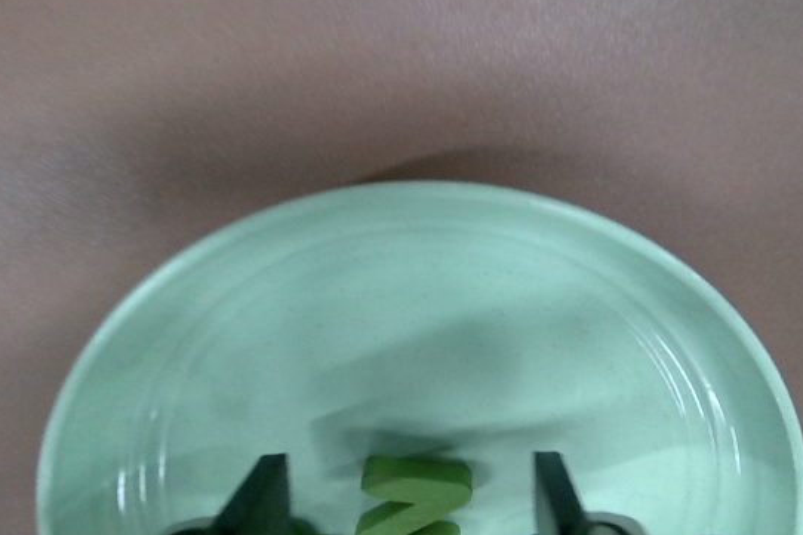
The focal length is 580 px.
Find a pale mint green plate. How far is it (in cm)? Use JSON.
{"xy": [417, 292], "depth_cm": 15.1}
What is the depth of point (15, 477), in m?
0.171
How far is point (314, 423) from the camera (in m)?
0.163
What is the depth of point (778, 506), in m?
0.148
